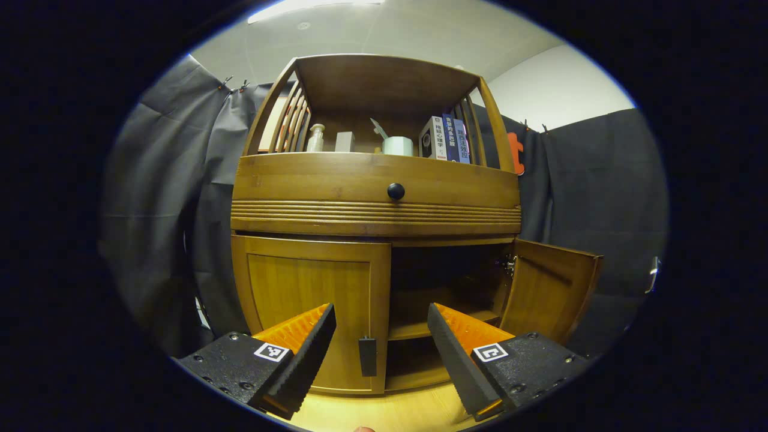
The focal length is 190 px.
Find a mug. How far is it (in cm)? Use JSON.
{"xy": [398, 144], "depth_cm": 44.7}
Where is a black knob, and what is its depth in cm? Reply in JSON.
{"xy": [396, 191], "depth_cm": 27.6}
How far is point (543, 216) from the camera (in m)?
0.69
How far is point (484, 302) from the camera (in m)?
0.40
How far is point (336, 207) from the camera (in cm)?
27.4
